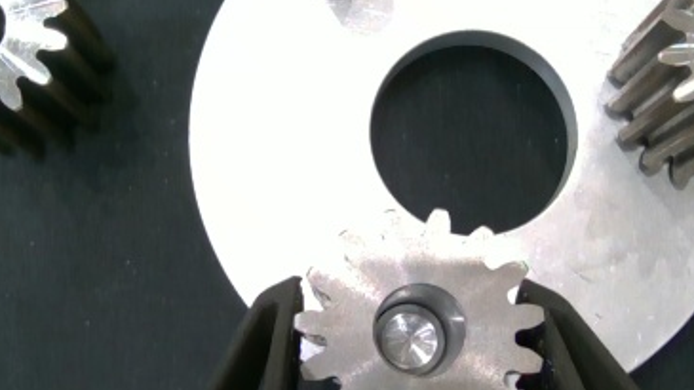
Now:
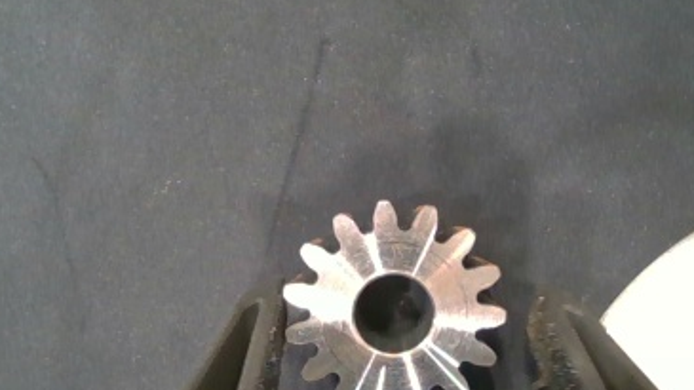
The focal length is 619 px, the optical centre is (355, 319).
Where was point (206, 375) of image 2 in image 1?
on the gripper
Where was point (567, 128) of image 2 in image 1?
out of view
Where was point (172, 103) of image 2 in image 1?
out of view
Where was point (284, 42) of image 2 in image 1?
out of view
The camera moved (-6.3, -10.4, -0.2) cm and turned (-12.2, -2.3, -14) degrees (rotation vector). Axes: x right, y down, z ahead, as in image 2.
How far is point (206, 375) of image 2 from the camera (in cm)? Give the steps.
Match in image 1: it moves with the camera, so can't triangulate
Depth by eye ~ 9.4 cm
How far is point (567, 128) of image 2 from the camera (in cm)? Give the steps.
Match in image 1: out of view, so can't triangulate
Depth by eye ~ 13.3 cm
